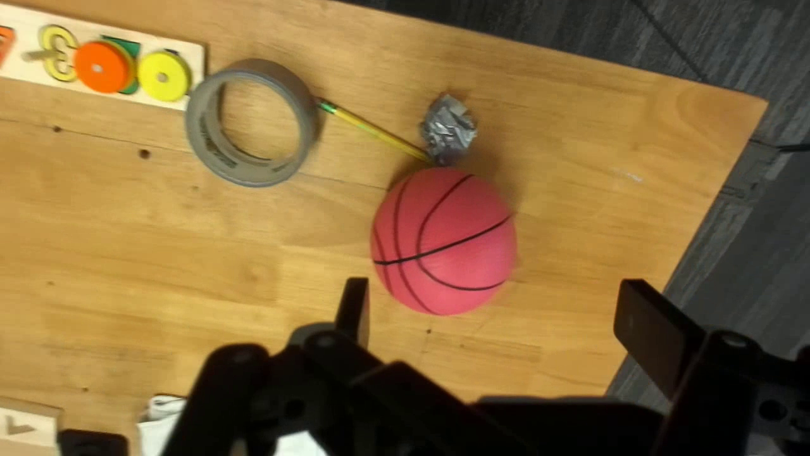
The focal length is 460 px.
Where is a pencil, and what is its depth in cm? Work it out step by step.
Pixel: (376, 129)
Endpoints: (320, 102), (430, 159)
Apparent size = √((430 - 320)² + (159 - 102)²) = 124 px
True size ≈ 10.5 cm
Depth = focal length × true size / apparent size = 460 × 10.5 / 124 = 39.0 cm
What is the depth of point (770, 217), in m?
1.548
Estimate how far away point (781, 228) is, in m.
1.564
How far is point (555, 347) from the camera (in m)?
0.519
